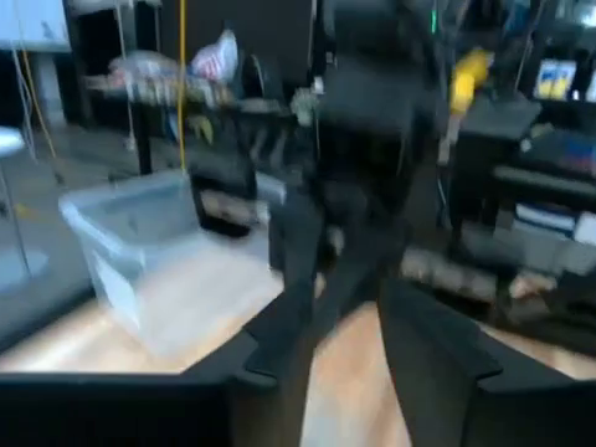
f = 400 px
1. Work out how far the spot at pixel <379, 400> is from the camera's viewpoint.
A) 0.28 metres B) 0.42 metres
B
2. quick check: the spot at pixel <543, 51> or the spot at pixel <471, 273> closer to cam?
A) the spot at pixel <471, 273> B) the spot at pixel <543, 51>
A
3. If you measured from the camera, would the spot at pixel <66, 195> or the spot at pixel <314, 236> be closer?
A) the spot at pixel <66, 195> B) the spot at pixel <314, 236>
B
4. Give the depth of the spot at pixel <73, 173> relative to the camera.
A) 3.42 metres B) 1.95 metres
A
